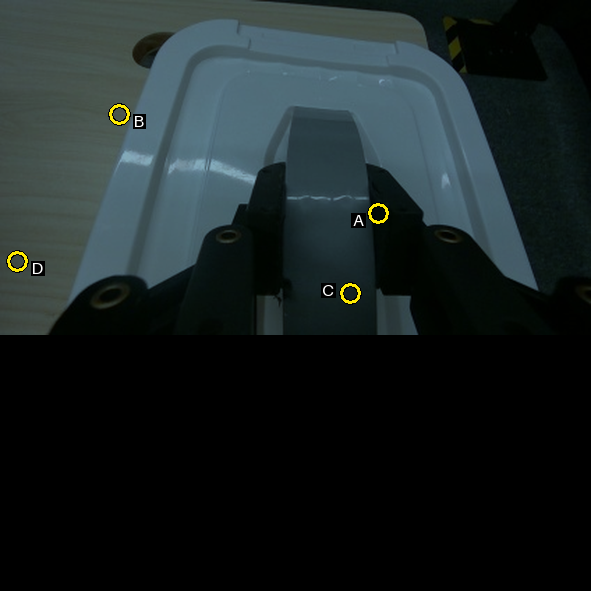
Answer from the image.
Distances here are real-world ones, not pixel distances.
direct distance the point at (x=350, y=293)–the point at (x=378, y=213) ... 2.3 cm
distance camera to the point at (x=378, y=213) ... 8.2 cm
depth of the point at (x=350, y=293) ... 8.0 cm
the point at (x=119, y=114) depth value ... 23.7 cm
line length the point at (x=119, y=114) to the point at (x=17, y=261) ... 11.6 cm
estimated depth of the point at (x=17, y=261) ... 18.1 cm
